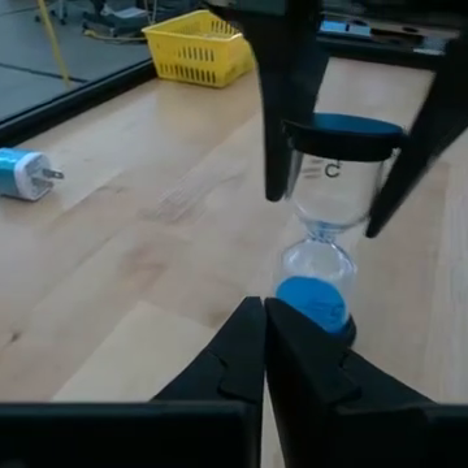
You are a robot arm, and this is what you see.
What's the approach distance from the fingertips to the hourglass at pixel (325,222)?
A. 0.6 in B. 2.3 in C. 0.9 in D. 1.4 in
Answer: B.
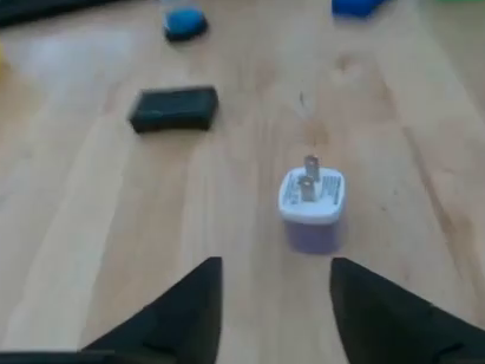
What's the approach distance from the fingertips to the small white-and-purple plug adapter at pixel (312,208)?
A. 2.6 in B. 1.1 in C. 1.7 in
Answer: A.
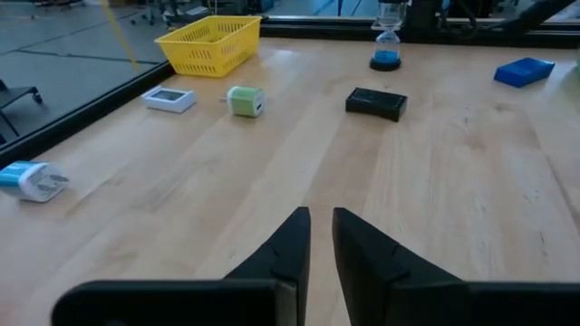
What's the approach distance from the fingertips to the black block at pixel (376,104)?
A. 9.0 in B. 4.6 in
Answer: A.
